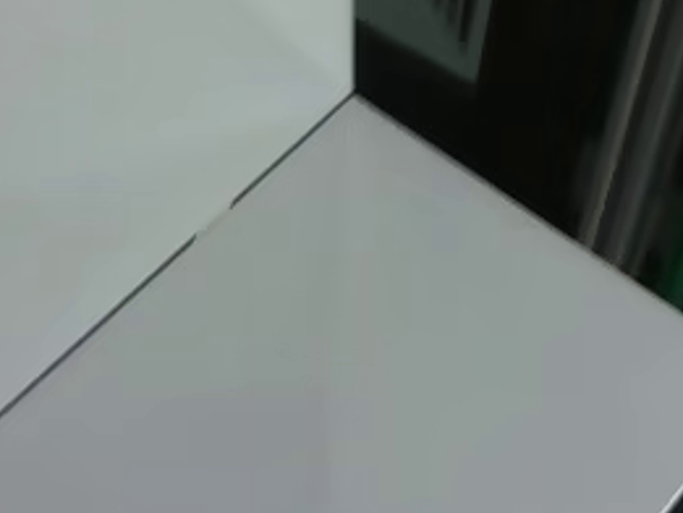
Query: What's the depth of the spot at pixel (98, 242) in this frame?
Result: 1.12 m.
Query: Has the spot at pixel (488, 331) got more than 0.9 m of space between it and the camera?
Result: Yes.
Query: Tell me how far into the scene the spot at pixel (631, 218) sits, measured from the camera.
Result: 3.79 m.
